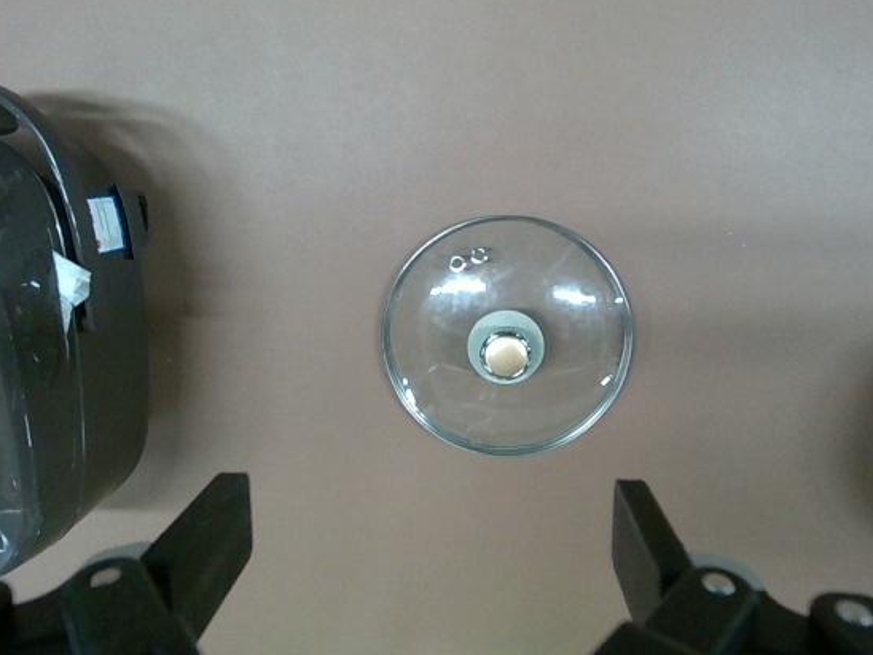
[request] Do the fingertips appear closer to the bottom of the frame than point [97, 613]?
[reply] no
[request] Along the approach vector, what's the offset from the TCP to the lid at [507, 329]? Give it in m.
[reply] approx. 0.388 m
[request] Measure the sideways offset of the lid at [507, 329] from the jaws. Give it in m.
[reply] right by 0.041 m
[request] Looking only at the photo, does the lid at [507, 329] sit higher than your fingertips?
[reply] yes
